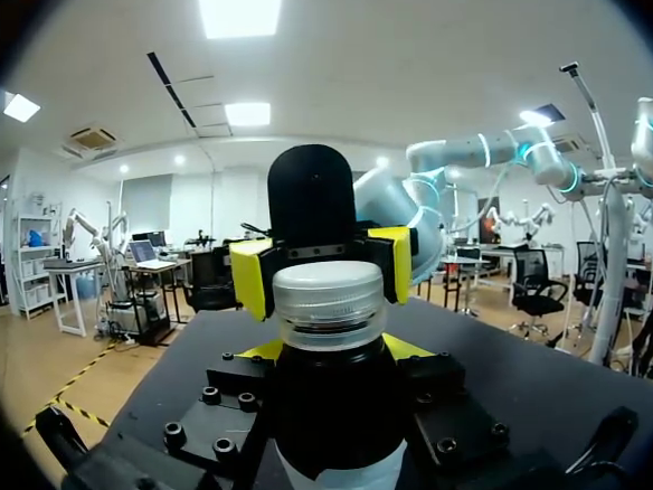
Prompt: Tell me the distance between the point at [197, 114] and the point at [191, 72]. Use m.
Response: Roughly 0.850 meters.

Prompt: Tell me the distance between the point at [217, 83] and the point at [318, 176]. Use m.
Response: Roughly 2.387 meters.

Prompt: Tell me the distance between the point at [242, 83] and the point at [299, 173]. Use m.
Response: Roughly 2.357 meters.

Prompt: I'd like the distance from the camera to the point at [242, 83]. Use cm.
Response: Roughly 180.3 centimeters.

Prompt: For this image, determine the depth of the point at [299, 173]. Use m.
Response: Roughly 0.182 meters.

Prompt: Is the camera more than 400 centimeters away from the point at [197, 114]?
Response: No.

